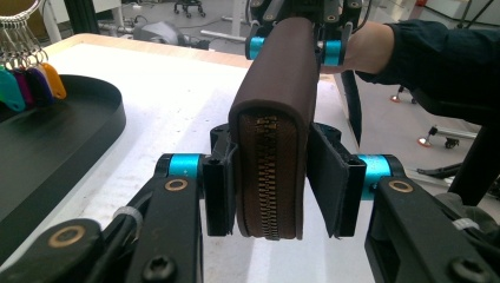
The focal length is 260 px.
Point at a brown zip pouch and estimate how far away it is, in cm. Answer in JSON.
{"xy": [271, 113], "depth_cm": 8.4}
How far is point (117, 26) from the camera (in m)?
2.353
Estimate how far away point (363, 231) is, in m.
0.227
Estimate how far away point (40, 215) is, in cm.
19.9
